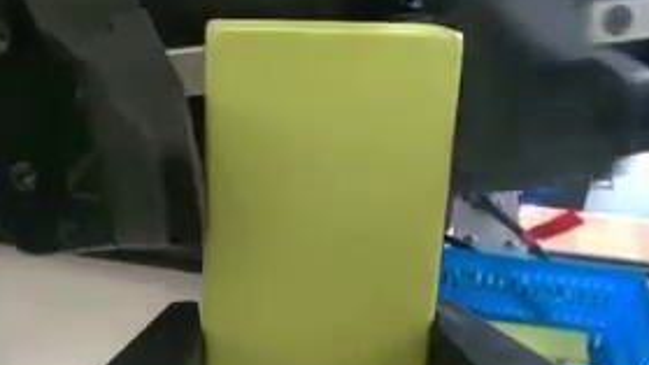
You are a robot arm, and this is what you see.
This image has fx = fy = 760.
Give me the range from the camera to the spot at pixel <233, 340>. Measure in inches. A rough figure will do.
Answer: 3 in
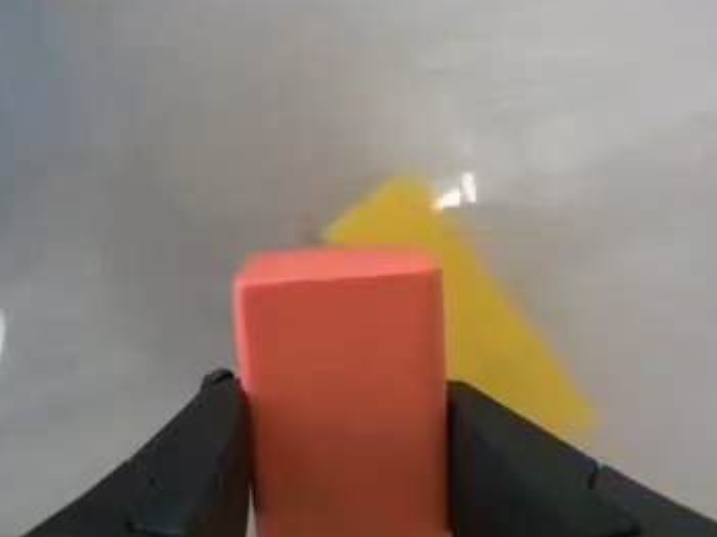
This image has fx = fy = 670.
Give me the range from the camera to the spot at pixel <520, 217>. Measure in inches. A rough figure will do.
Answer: 7 in
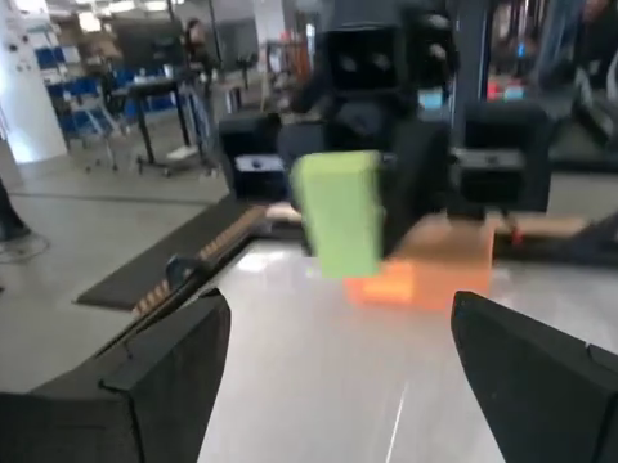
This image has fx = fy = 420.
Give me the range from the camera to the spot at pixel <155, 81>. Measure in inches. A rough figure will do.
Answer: 157 in
